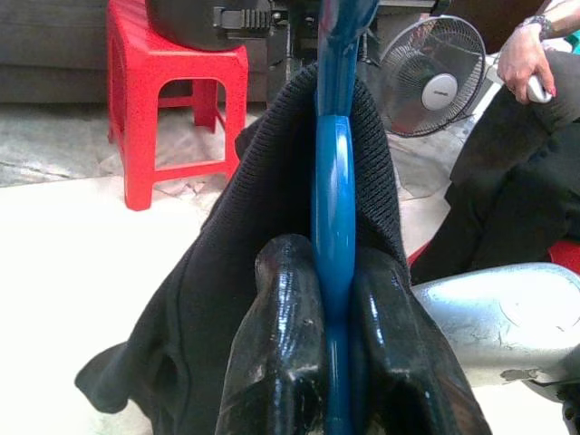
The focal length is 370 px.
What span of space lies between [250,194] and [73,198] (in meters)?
1.003

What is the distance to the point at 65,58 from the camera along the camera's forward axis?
92.5 centimetres

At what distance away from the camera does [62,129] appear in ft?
3.522

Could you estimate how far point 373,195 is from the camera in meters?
0.089

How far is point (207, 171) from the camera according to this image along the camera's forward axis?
100.1 cm

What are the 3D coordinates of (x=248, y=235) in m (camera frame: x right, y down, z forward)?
(-0.013, 0.005, 0.110)

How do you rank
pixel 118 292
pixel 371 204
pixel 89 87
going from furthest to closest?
pixel 89 87
pixel 118 292
pixel 371 204

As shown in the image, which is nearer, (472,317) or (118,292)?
(472,317)

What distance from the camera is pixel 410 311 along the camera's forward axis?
66 mm

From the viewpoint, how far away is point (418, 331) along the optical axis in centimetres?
6.3

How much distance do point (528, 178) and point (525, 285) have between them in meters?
0.612

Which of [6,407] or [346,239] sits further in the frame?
[6,407]

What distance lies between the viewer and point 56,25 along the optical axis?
0.868m

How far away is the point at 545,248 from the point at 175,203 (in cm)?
91.0

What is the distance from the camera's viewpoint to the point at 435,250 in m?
1.014

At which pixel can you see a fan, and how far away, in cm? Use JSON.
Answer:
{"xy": [434, 77], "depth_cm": 129.9}

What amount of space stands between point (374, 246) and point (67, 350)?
2.722 ft

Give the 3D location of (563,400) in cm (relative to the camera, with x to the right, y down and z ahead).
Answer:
(20.5, 13.6, 27.3)

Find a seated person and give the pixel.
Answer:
(526,137)
